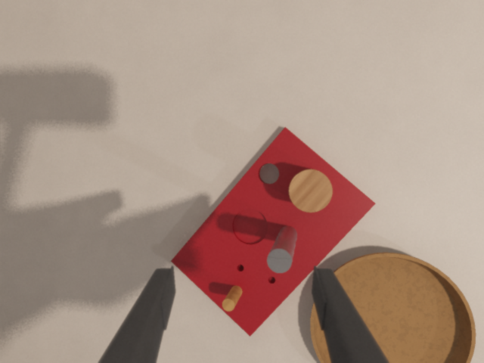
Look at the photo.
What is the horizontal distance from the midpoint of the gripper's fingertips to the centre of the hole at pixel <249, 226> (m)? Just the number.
0.017
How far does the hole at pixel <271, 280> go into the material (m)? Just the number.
0.005
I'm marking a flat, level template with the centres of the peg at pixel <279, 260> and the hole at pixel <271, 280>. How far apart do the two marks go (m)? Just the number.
0.033
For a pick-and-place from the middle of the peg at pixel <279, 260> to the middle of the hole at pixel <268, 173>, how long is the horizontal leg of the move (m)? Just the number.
0.042
